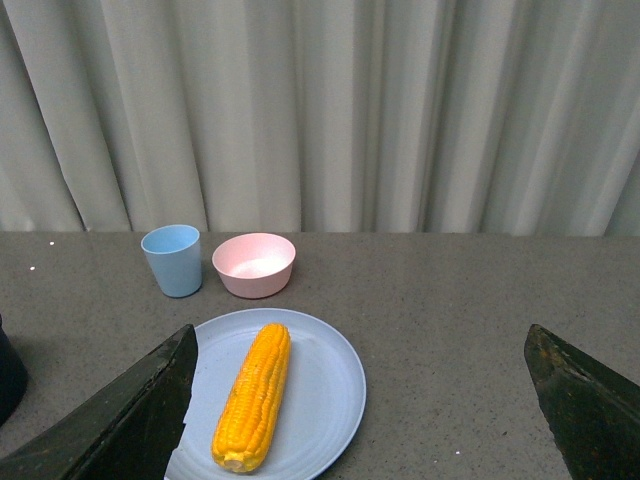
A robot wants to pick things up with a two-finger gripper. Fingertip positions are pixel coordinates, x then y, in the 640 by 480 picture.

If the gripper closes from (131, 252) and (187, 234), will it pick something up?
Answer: No

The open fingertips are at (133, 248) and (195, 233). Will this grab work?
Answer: No

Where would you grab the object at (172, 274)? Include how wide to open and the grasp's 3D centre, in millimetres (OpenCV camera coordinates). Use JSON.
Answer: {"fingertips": [[140, 263], [207, 249]], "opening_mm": 90, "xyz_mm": [-204, 16, 556]}

